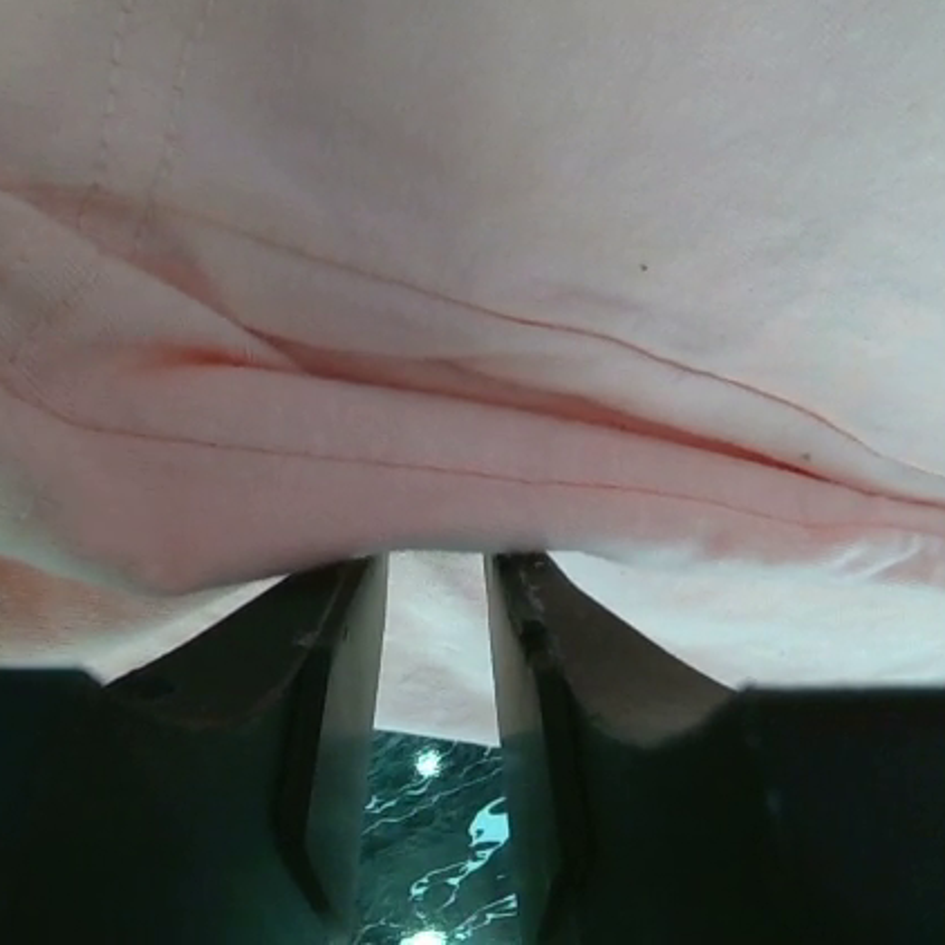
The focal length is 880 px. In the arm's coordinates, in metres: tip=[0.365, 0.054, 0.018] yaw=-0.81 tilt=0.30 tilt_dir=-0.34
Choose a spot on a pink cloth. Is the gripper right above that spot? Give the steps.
Pink cloth: pixel (681, 227)
Where the gripper would land: (433, 528)
Gap right in the image ≈ 0.034 m
Gap up in the image ≈ 0.055 m
Image right, in the arm's axes = (cos(yaw), sin(yaw)) = (cos(-0.81), sin(-0.81)) = (0.689, -0.724)
Image up, in the arm's axes = (-sin(yaw), cos(yaw)) = (0.724, 0.689)
Move = gap right * image right + gap up * image up = 0.034 * (0.689, -0.724) + 0.055 * (0.724, 0.689) = (0.063, 0.013) m
Target = tip + move = (0.365, 0.054) + (0.063, 0.013) = (0.428, 0.067) m
Distance to move = sqrt(0.063^2 + 0.013^2) = 0.064 m
Lined up (within 0.02 m)? 0.064 >= 0.02, so no
